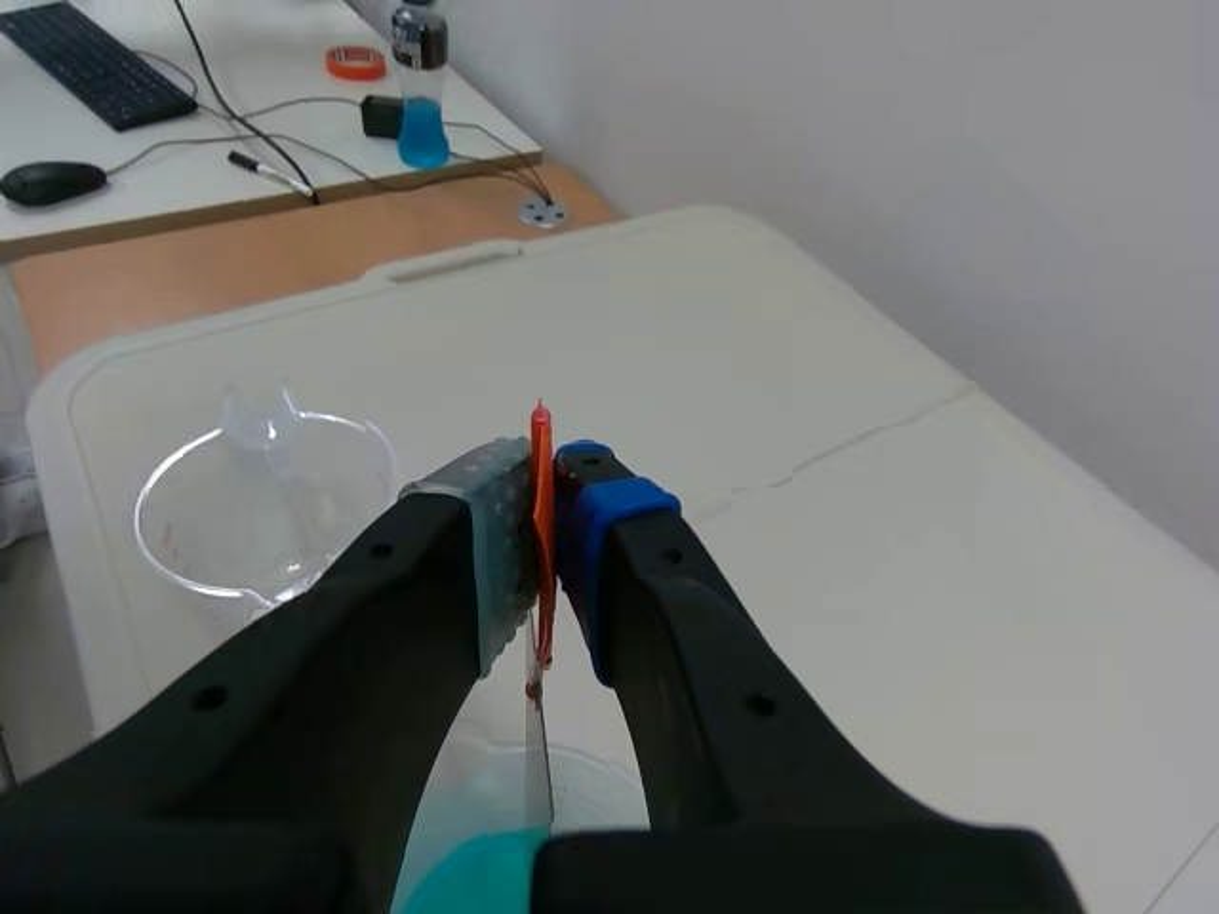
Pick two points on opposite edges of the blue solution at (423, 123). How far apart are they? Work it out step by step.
Actual size ≈ 8.6 cm
Edges: (423, 98), (423, 166)
Size in the image = 166 - 98 = 68 px
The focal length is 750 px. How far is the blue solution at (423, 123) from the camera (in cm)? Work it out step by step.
Depth = focal length × actual size / size in the image = 750 × 8.6 / 68 = 94.9 cm
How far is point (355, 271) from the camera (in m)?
0.85
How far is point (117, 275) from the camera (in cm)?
79.1
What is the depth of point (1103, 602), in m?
0.42
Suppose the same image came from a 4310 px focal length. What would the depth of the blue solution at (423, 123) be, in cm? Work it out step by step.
Depth = focal length × actual size / size in the image = 4310 × 8.6 / 68 = 545.1 cm
